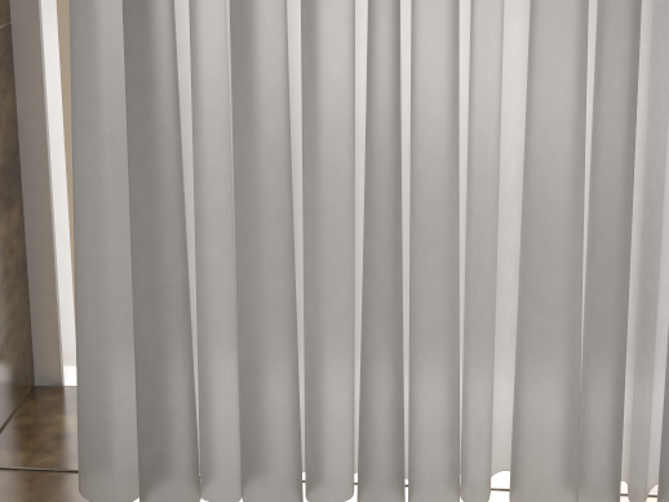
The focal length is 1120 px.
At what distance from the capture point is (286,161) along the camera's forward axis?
81 centimetres

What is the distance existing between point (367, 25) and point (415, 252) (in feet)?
0.56

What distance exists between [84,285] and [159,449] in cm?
14

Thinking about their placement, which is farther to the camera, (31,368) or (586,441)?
(31,368)

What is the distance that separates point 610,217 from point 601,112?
0.08 metres

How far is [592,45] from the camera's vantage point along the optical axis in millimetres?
798

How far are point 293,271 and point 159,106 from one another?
0.16 meters

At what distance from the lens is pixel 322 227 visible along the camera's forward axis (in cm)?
83

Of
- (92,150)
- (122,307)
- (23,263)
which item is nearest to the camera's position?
(92,150)

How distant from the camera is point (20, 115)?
103 cm

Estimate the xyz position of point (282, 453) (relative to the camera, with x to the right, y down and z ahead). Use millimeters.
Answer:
(-38, 148, 888)

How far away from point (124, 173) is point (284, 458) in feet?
0.81

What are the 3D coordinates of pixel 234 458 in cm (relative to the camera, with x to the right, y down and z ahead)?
(-8, 15, 91)

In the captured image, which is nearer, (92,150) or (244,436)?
(92,150)

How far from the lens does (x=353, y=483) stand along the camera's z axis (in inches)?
36.3

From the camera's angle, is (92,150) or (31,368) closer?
(92,150)

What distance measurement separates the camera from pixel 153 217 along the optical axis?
824mm

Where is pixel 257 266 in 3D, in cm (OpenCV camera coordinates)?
(-6, 1, 83)

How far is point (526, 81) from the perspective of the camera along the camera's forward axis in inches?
32.1

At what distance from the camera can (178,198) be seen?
0.83 metres

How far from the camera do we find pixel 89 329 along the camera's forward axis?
87cm

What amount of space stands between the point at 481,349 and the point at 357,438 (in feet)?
0.46

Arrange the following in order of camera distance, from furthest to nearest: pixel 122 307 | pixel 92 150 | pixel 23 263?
pixel 23 263
pixel 122 307
pixel 92 150
